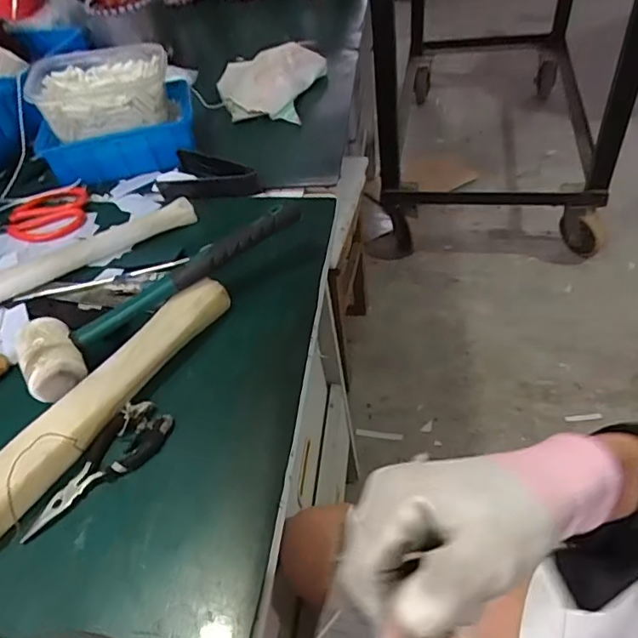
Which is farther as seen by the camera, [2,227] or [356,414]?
[356,414]

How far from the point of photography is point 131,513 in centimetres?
39.2

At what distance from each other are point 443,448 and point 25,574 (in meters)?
0.956

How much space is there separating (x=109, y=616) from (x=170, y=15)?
3.189 feet

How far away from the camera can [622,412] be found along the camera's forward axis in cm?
124.0

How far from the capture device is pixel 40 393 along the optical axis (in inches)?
17.26

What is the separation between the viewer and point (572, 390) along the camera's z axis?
1.286 m

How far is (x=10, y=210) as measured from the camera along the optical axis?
25.15 inches

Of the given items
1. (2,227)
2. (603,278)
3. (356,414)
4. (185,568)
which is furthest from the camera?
(603,278)

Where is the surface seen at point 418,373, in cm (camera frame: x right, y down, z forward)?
(25.4, 13.8, 136.0)

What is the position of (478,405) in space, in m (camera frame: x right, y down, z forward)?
(0.384, 0.208, 1.277)

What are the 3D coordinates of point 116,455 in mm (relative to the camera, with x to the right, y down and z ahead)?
(-162, 109, 425)

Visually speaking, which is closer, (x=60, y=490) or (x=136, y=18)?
(x=60, y=490)

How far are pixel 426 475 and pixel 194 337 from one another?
302mm

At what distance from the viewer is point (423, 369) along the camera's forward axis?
1.365 meters

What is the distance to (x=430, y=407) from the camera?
128.3 centimetres

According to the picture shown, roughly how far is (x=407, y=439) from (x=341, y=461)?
421 millimetres

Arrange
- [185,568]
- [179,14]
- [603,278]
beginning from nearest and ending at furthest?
[185,568] → [179,14] → [603,278]

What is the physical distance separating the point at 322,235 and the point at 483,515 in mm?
406

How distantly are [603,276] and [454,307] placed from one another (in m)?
0.448

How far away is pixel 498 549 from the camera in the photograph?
0.208m

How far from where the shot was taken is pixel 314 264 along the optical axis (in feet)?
1.875

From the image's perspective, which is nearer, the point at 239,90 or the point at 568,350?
the point at 239,90
